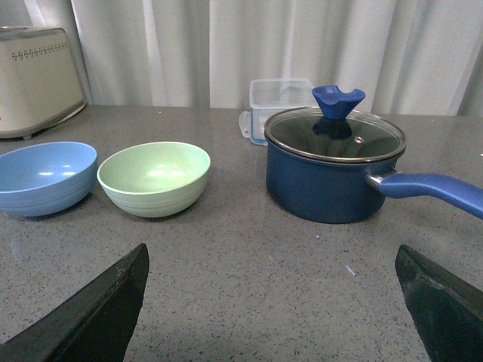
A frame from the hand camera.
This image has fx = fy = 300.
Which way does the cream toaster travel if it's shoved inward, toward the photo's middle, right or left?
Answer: Right.
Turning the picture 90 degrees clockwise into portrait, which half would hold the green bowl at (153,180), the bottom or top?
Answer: Top.
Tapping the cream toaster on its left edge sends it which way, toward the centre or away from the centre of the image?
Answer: Toward the centre.
